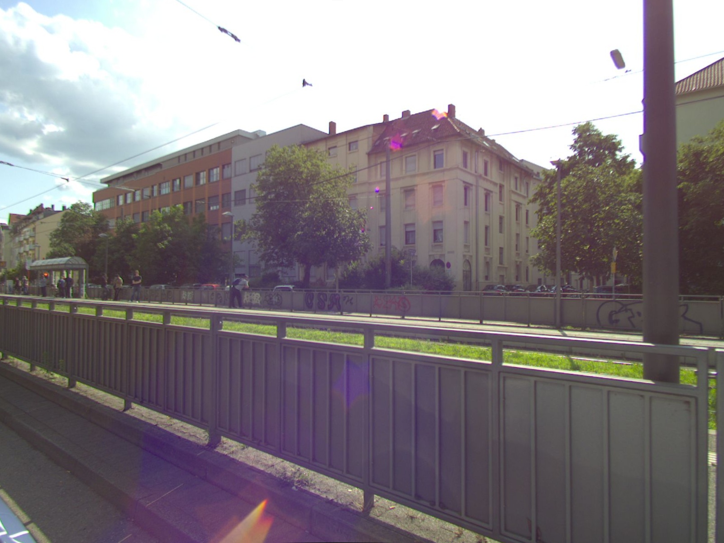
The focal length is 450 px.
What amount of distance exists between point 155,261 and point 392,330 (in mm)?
41759

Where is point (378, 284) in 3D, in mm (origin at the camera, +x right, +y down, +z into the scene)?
(1124, 880, 32240)

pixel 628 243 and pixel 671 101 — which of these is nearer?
pixel 671 101

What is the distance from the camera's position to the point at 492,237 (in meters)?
48.6

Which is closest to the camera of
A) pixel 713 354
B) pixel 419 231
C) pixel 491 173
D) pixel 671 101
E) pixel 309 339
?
pixel 671 101

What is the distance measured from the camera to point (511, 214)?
5304 cm

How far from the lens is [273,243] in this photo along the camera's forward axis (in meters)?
35.1

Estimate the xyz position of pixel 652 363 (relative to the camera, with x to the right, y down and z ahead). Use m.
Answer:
(5.57, 1.71, 8.95)

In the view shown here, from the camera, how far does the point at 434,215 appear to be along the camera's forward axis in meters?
44.2

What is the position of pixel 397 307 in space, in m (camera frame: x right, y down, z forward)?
(1.25, 1.23, 15.96)

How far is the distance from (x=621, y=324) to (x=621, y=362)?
3377mm

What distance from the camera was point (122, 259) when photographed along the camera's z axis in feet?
168

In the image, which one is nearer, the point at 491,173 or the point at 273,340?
the point at 273,340

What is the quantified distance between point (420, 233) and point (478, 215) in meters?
6.29

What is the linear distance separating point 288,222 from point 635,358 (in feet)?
99.3

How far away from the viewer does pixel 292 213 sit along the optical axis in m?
34.0

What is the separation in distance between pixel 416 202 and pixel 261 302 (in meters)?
27.9

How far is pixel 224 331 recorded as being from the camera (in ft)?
43.7

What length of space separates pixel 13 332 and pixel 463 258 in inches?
1583

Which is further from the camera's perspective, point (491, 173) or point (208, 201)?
point (208, 201)

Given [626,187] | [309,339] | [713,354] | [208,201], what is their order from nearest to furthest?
[713,354] → [309,339] → [626,187] → [208,201]

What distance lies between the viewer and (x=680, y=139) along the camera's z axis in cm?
165

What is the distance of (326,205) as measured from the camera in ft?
92.7
